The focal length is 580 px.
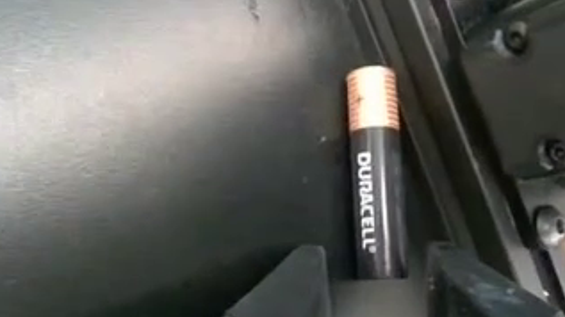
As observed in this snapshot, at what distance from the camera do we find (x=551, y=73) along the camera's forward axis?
92 mm

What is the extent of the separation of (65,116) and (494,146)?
7.4 cm

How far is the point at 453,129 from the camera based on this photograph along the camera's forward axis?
109 mm

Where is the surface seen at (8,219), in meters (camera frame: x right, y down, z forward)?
(-0.039, 0.009, 0.085)

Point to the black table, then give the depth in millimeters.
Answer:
(6, 79), 88 millimeters

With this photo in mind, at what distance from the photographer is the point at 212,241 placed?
100 mm

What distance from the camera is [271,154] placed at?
0.109 meters

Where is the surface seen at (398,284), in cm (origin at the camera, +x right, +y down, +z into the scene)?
(2.4, 2.6, 11.7)

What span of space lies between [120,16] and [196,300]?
0.160 ft

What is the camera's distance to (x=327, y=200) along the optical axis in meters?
0.113

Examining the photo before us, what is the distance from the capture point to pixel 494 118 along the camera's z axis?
0.338ft

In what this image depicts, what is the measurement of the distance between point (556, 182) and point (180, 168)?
6.4cm

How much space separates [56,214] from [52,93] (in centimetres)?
1.9

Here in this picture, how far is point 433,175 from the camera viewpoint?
0.116 meters

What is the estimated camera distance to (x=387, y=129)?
0.340 feet
